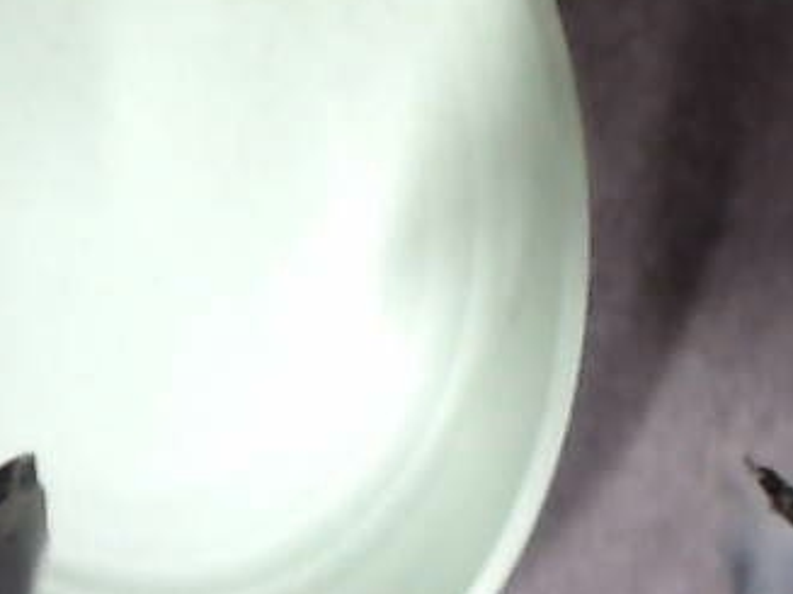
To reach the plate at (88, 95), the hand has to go left.
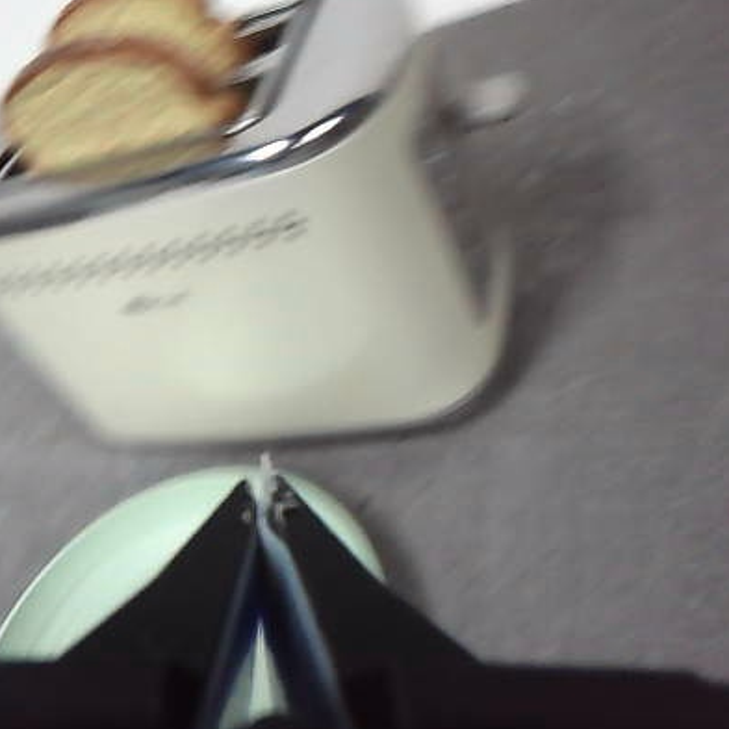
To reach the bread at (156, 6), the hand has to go left.
